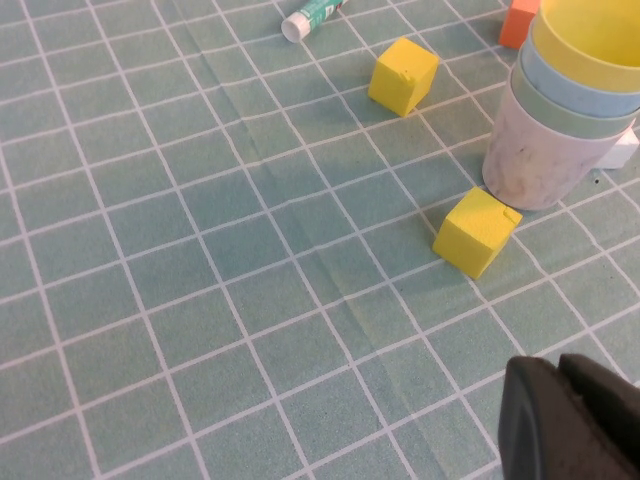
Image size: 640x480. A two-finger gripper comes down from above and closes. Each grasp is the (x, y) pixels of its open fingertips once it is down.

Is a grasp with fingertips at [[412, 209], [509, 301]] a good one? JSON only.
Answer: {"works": true}

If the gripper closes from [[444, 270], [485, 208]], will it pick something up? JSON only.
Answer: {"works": false, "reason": "blocked"}

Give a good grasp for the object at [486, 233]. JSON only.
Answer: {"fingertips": [[438, 219], [505, 265]]}

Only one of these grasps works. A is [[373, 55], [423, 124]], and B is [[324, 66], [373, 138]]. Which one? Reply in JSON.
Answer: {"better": "A", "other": "misses"}

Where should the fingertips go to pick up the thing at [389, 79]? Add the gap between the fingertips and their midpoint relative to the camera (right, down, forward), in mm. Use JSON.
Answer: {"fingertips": [[370, 70], [433, 106]], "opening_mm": 58, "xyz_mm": [61, -122, 468]}

